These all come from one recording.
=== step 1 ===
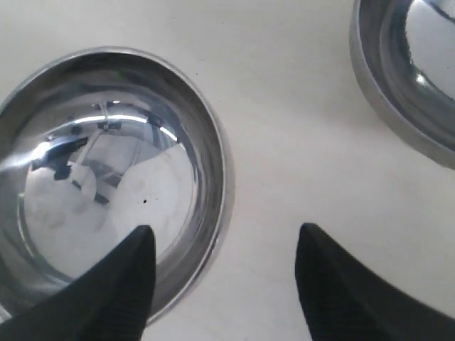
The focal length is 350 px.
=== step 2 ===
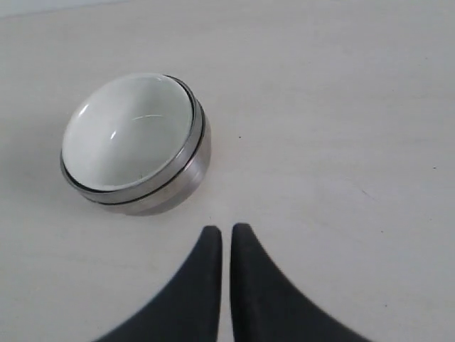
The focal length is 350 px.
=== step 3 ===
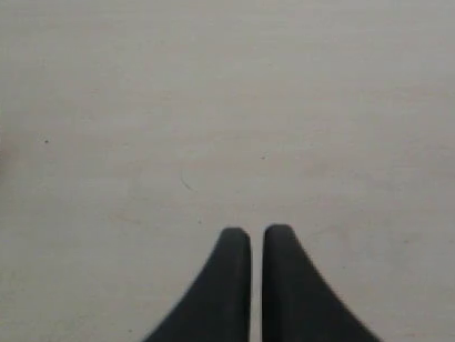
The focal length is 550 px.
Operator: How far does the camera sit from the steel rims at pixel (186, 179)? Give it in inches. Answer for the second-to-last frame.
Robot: about 12.4in
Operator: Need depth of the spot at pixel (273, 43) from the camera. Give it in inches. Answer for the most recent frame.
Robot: about 21.3in
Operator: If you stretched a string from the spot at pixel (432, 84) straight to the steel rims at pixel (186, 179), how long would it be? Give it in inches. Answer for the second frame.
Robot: about 10.2in
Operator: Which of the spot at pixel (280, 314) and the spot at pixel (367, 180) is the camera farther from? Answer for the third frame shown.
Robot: the spot at pixel (367, 180)
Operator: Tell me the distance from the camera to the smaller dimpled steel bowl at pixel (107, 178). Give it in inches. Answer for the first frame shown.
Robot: about 9.2in
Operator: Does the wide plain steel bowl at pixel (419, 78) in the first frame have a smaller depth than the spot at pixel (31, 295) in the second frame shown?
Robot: yep
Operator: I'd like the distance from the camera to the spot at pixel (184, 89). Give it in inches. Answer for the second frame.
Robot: about 13.4in
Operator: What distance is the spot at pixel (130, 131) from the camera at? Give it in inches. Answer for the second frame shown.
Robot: about 15.5in
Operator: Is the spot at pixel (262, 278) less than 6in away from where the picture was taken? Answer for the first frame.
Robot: nope
